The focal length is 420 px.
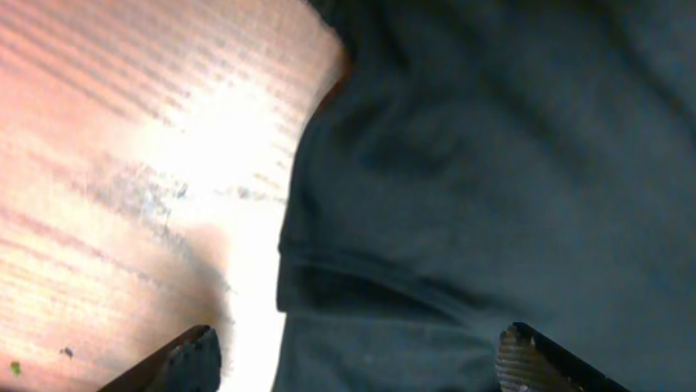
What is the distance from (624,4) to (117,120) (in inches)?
8.62

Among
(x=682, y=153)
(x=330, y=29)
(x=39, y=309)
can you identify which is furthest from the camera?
(x=39, y=309)

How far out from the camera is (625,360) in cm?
25.4

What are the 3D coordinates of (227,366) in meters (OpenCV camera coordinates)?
(-0.070, 0.100, 0.246)

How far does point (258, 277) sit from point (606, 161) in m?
0.18

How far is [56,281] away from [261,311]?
105mm

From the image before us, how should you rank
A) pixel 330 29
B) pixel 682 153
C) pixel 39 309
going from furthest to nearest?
pixel 39 309 → pixel 682 153 → pixel 330 29

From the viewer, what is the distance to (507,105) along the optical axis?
7.29 inches

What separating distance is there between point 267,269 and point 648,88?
20.0 centimetres

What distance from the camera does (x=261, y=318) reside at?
231 millimetres

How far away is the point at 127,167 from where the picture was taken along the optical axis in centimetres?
19.2

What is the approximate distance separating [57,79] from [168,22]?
5.3 cm

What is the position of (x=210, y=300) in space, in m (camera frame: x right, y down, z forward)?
(-0.073, 0.056, 0.225)

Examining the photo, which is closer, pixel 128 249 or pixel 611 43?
pixel 611 43

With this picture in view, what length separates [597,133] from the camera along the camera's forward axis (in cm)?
19.2

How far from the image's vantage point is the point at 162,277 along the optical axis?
0.22m

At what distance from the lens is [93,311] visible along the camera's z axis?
0.740 feet

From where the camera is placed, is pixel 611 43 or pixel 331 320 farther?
pixel 331 320

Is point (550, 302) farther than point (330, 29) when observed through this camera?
Yes

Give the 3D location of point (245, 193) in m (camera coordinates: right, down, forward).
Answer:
(-0.048, -0.001, 0.199)

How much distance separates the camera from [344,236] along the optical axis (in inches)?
8.28

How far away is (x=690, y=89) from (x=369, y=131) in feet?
0.48

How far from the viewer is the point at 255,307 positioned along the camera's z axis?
22.8 cm
